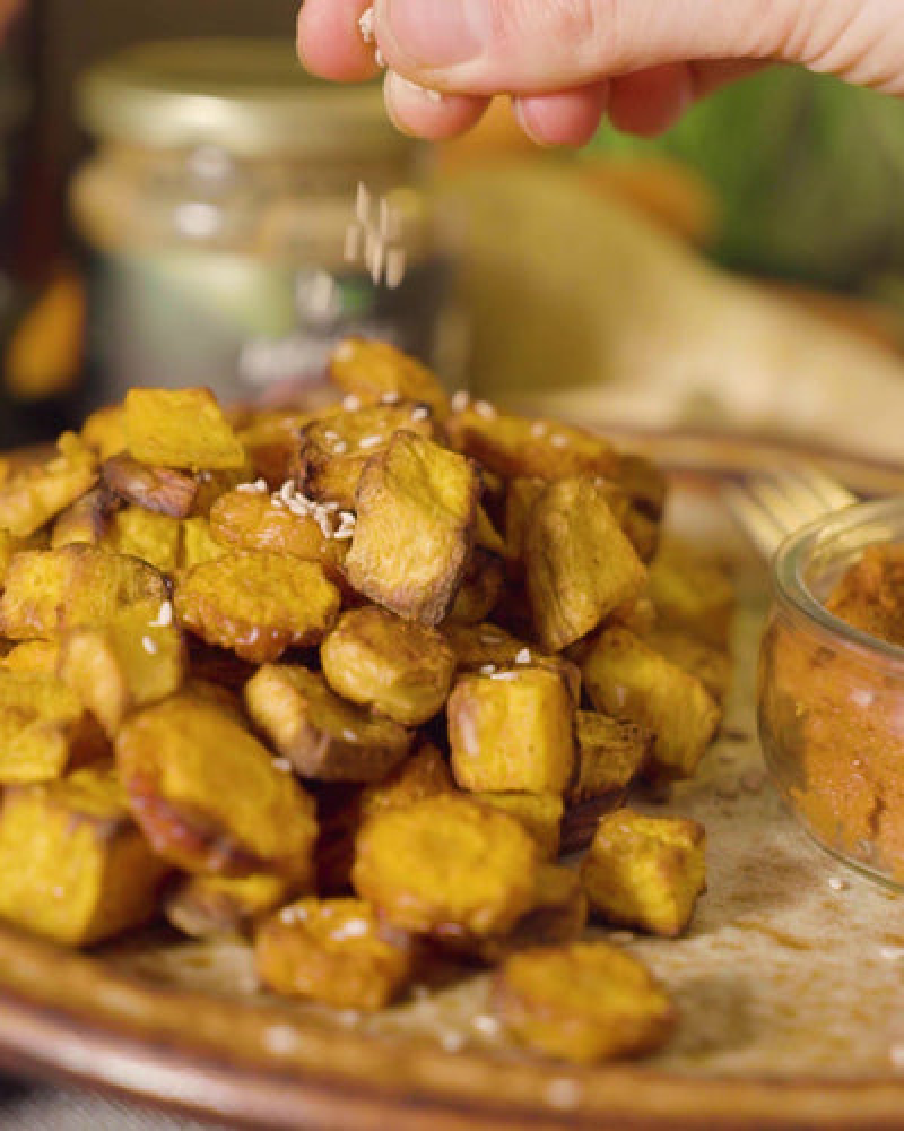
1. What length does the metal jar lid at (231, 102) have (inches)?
around 2.7 inches
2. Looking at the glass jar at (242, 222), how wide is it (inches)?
Somewhere near 3.2 inches.
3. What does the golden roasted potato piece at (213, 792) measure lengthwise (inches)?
around 1.2 inches
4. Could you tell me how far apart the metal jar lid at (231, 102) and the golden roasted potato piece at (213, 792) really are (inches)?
Best guess: 8.5 inches.
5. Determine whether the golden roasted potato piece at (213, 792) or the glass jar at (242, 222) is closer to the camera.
That's the golden roasted potato piece.
